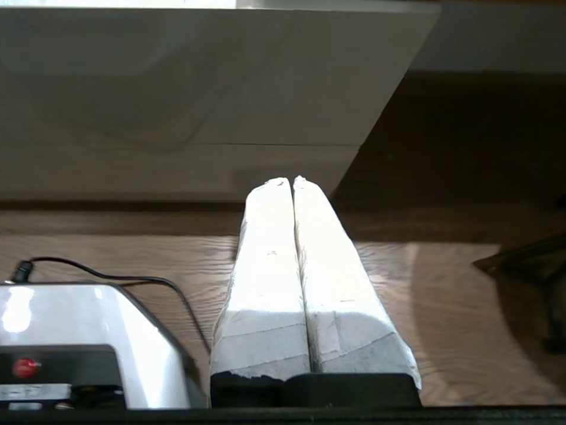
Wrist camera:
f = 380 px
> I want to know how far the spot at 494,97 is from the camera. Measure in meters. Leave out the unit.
1.068
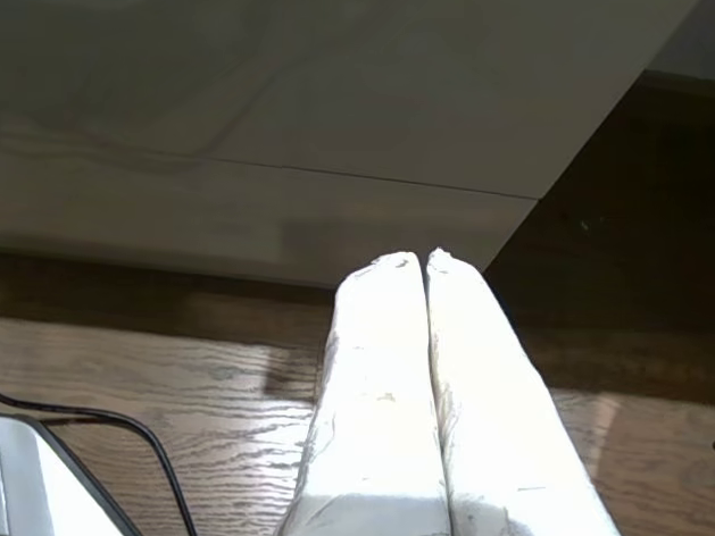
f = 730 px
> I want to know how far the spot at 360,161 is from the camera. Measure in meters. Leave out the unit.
0.568
